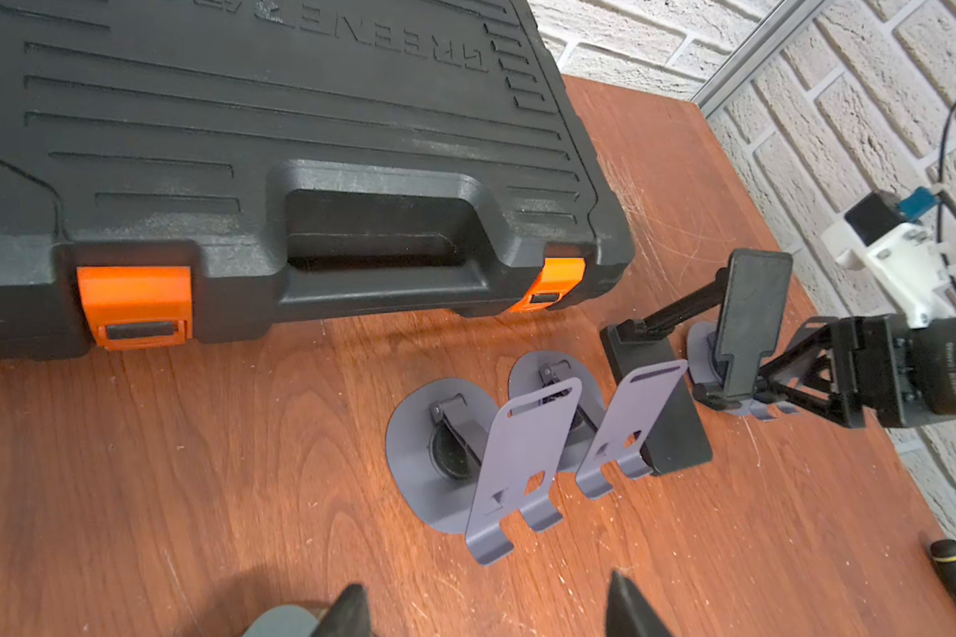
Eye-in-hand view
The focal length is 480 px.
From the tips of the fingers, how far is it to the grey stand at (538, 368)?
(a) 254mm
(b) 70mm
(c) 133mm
(a) 254mm
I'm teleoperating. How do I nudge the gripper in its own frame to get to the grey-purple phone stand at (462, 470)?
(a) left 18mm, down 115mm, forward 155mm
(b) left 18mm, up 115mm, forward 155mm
(a) left 18mm, down 115mm, forward 155mm
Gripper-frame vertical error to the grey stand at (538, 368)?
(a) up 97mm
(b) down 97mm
(b) down 97mm
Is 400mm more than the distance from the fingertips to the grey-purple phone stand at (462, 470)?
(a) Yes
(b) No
(a) Yes
